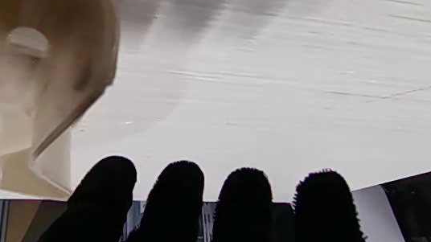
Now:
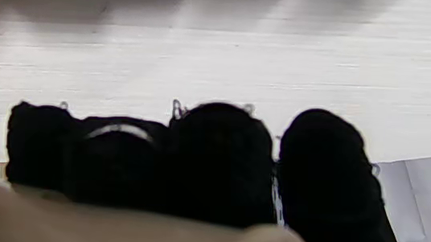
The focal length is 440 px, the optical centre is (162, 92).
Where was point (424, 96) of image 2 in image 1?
[314, 94]
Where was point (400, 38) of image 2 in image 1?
[280, 18]
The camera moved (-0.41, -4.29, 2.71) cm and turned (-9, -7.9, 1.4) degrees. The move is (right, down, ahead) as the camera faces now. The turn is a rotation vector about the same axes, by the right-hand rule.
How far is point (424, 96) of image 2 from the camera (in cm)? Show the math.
Match in image 1: (314, 94)
Lens distortion: small
With the camera's turn undone = (314, 94) rotated by (9, 7.9, -1.4) degrees = (388, 17)
Parallax in y = 17 - 96 = -79 px
Pixels from centre = 17 - 92 = -75 px
Depth = (focal length * move down - pixels from centre * move ahead) / parallax = (440 * (-4.29) - (-75) * 2.71) / (-79) = (-1887.6 - (-203.25)) / (-79) = -1684.35 / (-79) = 21.3 cm
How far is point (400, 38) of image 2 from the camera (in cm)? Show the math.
Match in image 1: (280, 18)
Lens distortion: small
With the camera's turn undone = (280, 18) rotated by (9, 7.9, -1.4) degrees = (352, -65)
Parallax in y = -65 - 38 = -103 px
Pixels from centre = -65 - 92 = -157 px
Depth = (focal length * move down - pixels from centre * move ahead) / parallax = (440 * (-4.29) - (-157) * 2.71) / (-103) = (-1887.6 - (-425.47)) / (-103) = -1462.13 / (-103) = 14.2 cm
